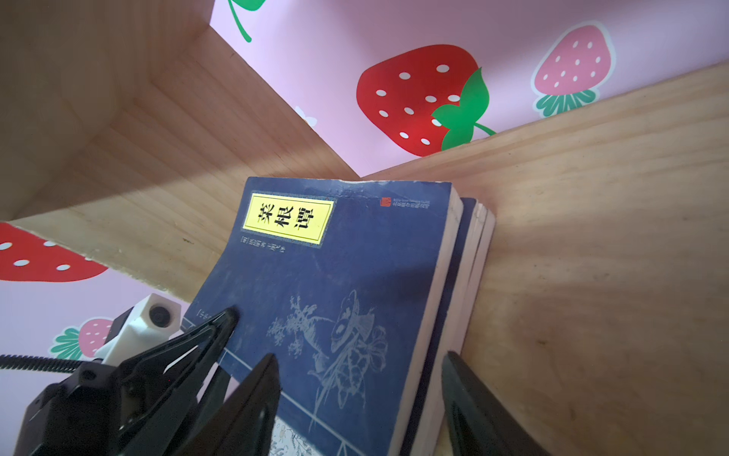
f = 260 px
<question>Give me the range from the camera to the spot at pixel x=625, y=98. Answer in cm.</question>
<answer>About 13.8 cm</answer>
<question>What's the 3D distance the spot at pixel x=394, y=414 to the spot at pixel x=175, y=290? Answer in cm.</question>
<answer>About 19.9 cm</answer>
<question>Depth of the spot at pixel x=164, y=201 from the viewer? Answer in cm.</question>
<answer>About 20.9 cm</answer>
